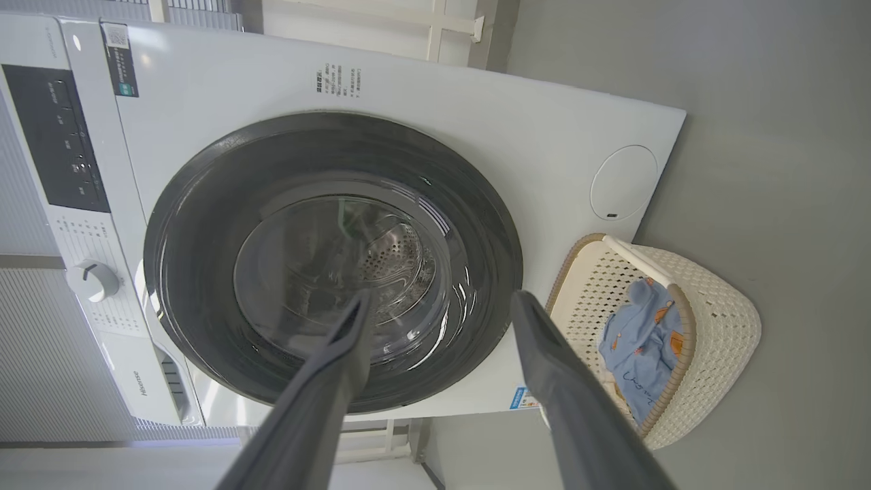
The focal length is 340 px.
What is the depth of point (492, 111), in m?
0.40
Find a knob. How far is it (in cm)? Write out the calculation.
Pixel: (92, 280)
Opposite edges: (84, 260), (102, 300)
Apparent span = √((102 - 84)² + (300 - 260)²) = 44 px
Real span ≈ 5.3 cm
Depth = focal length × real span / apparent span = 340 × 5.3 / 44 = 41.0 cm
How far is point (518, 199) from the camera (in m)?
0.46
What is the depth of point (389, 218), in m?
0.48
